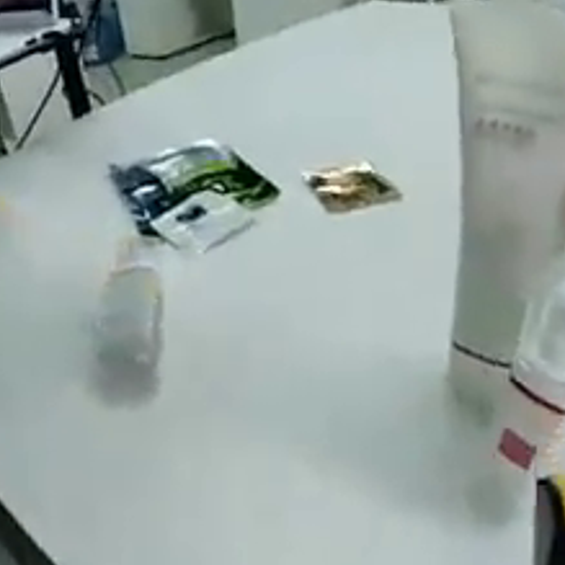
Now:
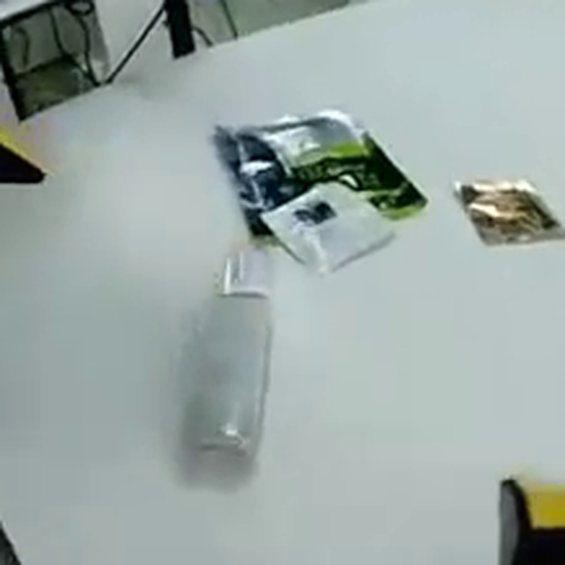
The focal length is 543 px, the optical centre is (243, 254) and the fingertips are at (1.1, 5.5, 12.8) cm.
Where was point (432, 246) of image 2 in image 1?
[285, 222]
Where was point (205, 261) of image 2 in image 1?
[106, 261]
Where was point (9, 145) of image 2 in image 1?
out of view
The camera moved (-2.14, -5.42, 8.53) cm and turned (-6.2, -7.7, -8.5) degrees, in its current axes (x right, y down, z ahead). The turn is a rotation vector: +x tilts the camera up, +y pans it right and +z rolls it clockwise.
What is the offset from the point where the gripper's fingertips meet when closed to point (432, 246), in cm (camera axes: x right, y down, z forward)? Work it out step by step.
Match in image 1: (285, 222)
Lens distortion: small
With the camera's turn undone = (285, 222) rotated by (6.2, 7.7, 8.5) degrees = (369, 174)
Parallax in y = 174 − 246 = -72 px
Pixels from centre = 174 − 254 = -80 px
Depth = (focal length × move down − pixels from centre × move ahead) ÷ parallax = (543 × (-5.42) − (-80) × 8.53) ÷ (-72) = (-2943.06 − (-682.4)) ÷ (-72) = -2260.66 ÷ (-72) = 31.4 cm
Right of the camera ≈ 11.4 cm
Down from the camera ≈ -0.5 cm
From the fingertips = (right, down, depth) − fingertips = (11.4, -0.5, 31.4) − (1.1, 5.5, 12.8) = (10.3, -6.0, 18.6) cm
Between the fingers? no
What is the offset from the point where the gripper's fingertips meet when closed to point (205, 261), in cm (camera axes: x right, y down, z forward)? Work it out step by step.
Match in image 1: (106, 261)
Lens distortion: small
With the camera's turn undone = (106, 261) rotated by (6.2, 7.7, 8.5) degrees = (185, 188)
Parallax in y = 188 − 261 = -73 px
Pixels from centre = 188 − 254 = -66 px
Depth = (focal length × move down − pixels from centre × move ahead) ÷ parallax = (543 × (-5.42) − (-66) × 8.53) ÷ (-73) = (-2943.06 − (-562.98)) ÷ (-73) = -2380.08 ÷ (-73) = 32.6 cm
Right of the camera = (x − centre x) × depth ÷ focal length = (205 − 243) × 32.6 ÷ 543 = -2.3 cm
Down from the camera = (y − centre y) × depth ÷ focal length = (261 − 254) × 32.6 ÷ 543 = 0.4 cm
From the fingertips = (right, down, depth) − fingertips = (-2.3, 0.4, 32.6) − (1.1, 5.5, 12.8) = (-3.4, -5.1, 19.8) cm
Between the fingers? no
